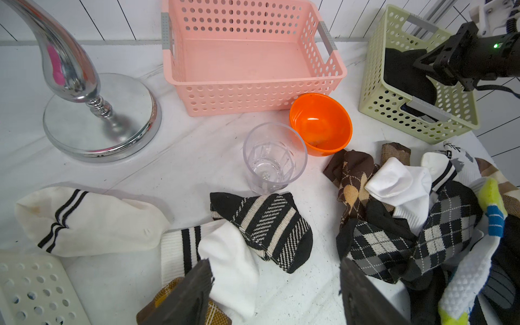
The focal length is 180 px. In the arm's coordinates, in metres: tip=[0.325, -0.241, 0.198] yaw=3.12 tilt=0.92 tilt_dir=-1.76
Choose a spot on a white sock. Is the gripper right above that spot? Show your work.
White sock: pixel (233, 253)
Spot straight below the gripper: (243, 258)
Offset right in the picture ≈ -0.013 m
Offset up in the picture ≈ 0.006 m
Picture right, in the arm's axes = (cos(yaw), sin(yaw)) = (cos(3.12), sin(3.12)) = (-1.000, 0.022)
Picture up, in the arm's axes = (-sin(yaw), cos(yaw)) = (-0.022, -1.000)
Move = offset right × picture right + offset up × picture up = -0.013 × (-1.000, 0.022) + 0.006 × (-0.022, -1.000) = (0.013, -0.006) m
Target = tip + move = (0.325, -0.241) + (0.013, -0.006) = (0.338, -0.247) m
Length of the move = √(0.013² + (-0.006)²) = 0.014 m
Lined up (within 0.02 m)? 0.014 < 0.02, so yes
